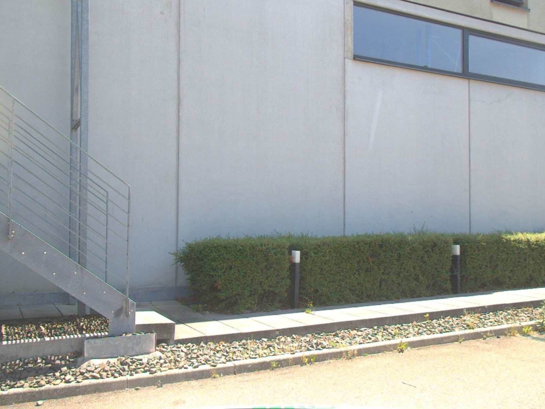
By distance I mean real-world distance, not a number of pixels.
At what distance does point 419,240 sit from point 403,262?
40 cm

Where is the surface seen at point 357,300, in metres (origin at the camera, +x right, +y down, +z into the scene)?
(1.20, 1.29, 7.74)

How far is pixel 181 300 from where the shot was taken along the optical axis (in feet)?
24.8

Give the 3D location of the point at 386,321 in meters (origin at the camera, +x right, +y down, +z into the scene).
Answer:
(1.37, 1.35, 6.65)

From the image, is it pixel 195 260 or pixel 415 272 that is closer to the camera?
pixel 195 260

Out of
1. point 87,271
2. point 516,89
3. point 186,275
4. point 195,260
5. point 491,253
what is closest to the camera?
point 87,271

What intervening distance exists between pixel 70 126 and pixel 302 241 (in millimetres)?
3375

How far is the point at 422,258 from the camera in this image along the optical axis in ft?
27.0

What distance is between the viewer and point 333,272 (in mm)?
7543

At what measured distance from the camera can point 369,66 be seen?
937 cm

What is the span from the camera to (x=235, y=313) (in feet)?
22.5

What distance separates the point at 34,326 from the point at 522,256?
7.62m

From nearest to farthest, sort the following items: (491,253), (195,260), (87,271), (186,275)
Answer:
1. (87,271)
2. (195,260)
3. (186,275)
4. (491,253)

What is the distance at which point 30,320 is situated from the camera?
595 centimetres

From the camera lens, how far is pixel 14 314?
6.31 meters

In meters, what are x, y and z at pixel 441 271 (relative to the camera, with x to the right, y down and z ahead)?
(2.58, 0.98, 8.43)

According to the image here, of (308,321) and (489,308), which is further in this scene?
(489,308)

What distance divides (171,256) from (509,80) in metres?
9.41

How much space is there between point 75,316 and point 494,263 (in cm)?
651

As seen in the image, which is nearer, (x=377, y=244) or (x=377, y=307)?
(x=377, y=307)

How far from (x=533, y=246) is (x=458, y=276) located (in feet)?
5.76

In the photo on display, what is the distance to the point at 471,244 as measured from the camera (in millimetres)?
8703

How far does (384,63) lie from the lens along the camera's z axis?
9.52 m
